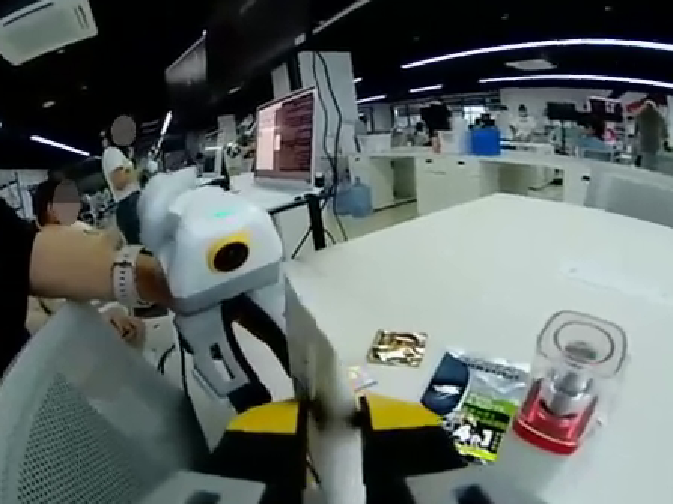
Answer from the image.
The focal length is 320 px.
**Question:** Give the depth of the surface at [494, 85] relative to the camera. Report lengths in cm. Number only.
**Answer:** 450.0

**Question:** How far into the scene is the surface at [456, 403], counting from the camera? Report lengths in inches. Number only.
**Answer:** 10.0

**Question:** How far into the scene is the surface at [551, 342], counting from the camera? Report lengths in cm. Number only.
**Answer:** 9.7

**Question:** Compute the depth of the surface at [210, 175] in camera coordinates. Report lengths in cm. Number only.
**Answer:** 151.9

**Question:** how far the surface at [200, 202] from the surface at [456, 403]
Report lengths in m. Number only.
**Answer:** 0.268

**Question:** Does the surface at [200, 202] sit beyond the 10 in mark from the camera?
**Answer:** no

